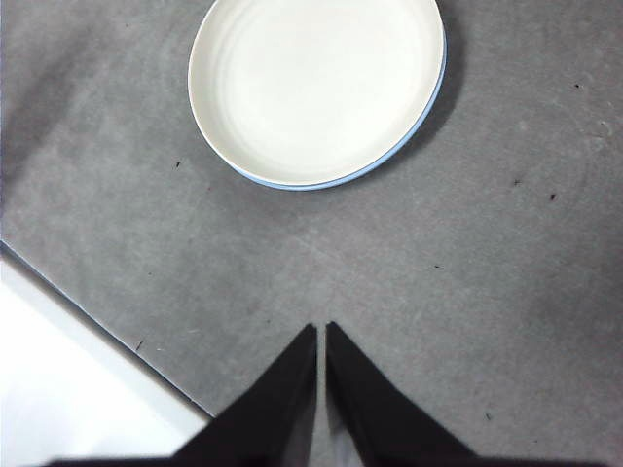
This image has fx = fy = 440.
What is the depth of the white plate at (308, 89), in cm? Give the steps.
True size ~ 19.7 cm
Edges: (190, 94), (435, 94)
Size in pixels = 435 - 190 = 245 px
Distance from the camera = focal length * true size / size in pixels = 440 * 19.7 / 245 = 35.4 cm
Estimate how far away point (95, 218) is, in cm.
40.5
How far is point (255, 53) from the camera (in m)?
0.39
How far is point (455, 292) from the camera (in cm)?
29.5
